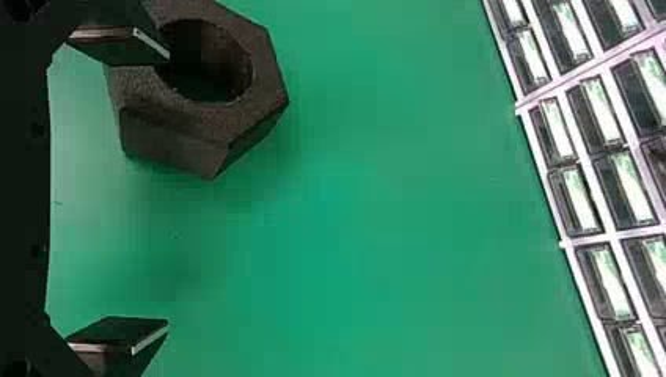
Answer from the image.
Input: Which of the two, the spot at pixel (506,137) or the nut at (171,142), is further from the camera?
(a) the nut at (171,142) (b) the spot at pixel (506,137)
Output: b
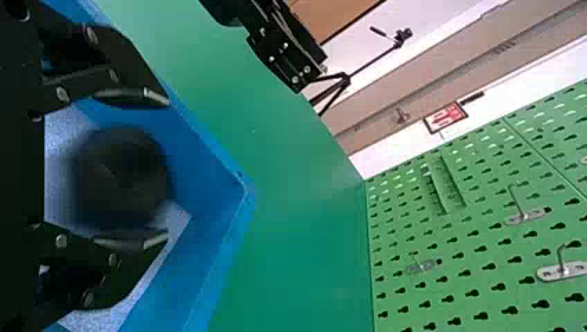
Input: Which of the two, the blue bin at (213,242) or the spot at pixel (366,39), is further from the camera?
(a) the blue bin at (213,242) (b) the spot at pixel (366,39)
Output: b
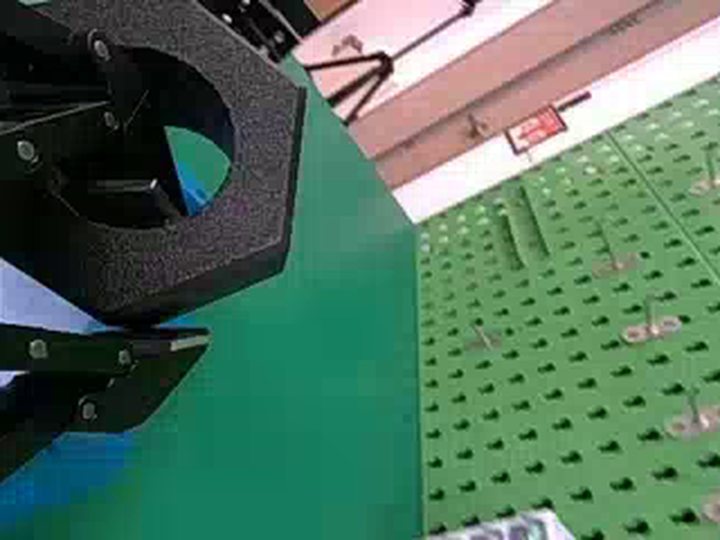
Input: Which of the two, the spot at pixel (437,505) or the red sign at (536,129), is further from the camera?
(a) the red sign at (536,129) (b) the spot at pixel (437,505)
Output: a
